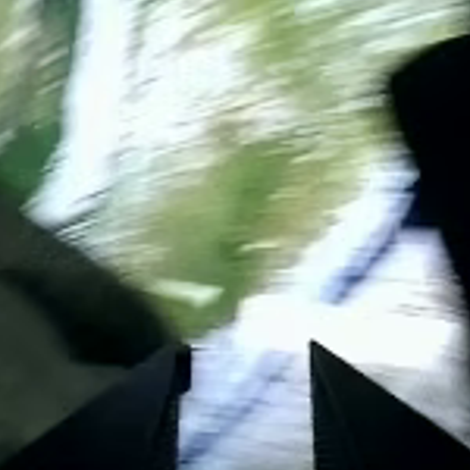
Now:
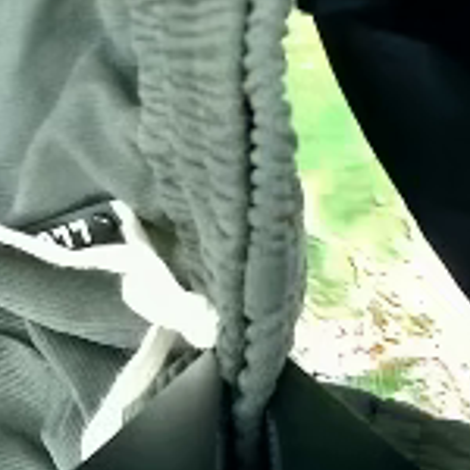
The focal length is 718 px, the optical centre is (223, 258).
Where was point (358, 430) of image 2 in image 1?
on the gripper
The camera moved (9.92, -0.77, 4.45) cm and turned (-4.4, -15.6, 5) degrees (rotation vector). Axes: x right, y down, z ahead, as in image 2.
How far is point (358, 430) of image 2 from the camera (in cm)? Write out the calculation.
Match in image 1: it moves with the camera, so can't triangulate
Depth ≈ 13.9 cm
